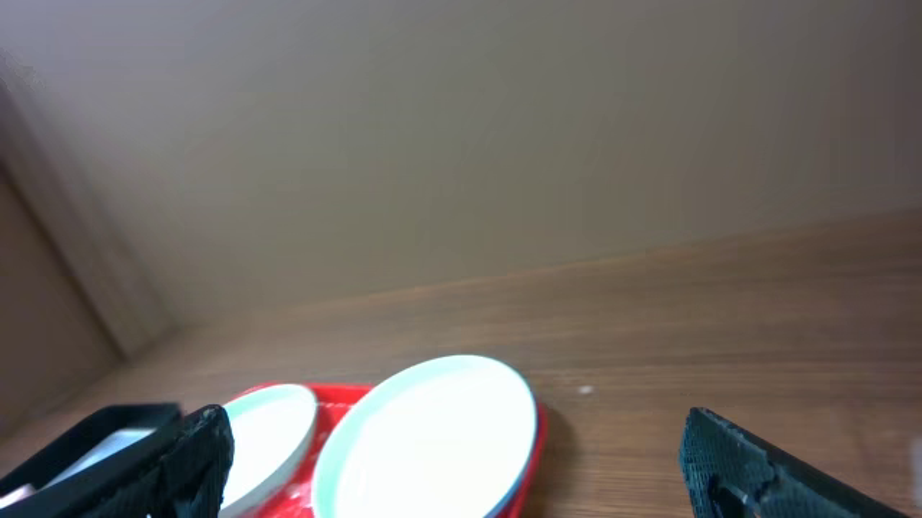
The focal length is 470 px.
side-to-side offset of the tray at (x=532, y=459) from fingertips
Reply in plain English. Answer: 50 millimetres to the right.
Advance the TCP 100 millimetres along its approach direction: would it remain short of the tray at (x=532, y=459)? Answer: Yes.
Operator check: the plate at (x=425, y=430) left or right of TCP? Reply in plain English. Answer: From what I can see, left.
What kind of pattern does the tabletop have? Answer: Wood grain
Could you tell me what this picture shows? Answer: Two pale round dishes sit in a red container on a brown wooden surface, with a black container at the left, a plain wall behind and dark gripper fingers at the lower edges.
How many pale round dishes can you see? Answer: Two
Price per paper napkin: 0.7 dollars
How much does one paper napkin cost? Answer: One paper napkin costs 0.7 dollars.
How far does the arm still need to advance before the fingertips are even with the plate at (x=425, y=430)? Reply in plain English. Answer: 230 millimetres or so.
